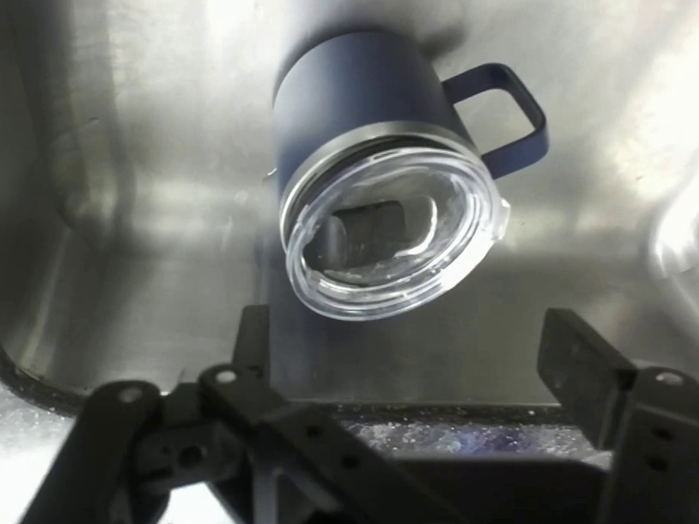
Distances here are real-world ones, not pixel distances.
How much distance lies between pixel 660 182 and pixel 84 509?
0.388 metres

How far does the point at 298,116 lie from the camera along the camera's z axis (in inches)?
9.67

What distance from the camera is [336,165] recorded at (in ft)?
0.691

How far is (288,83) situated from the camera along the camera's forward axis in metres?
0.271

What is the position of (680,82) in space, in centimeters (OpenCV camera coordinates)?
(18.0, -9.9, 32.1)

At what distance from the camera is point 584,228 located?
0.394 meters

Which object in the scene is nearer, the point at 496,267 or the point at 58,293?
the point at 58,293

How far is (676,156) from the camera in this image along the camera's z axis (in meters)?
0.359

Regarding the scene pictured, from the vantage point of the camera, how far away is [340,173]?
8.22 inches

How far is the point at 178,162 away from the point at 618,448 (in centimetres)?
27.1

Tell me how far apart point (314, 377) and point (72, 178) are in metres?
0.163

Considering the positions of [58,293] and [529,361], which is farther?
[529,361]

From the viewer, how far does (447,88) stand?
0.930 feet

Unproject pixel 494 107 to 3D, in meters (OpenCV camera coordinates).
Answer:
(0.080, -0.086, 0.317)

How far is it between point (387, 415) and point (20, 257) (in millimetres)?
189

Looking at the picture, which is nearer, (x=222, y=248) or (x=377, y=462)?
(x=377, y=462)

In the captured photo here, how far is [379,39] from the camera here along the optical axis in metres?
0.268

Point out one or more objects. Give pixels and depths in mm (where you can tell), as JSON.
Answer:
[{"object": "clear round lid", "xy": [407, 291]}, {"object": "navy cup", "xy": [364, 93], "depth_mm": 231}, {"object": "steel sink", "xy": [185, 216], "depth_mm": 326}]
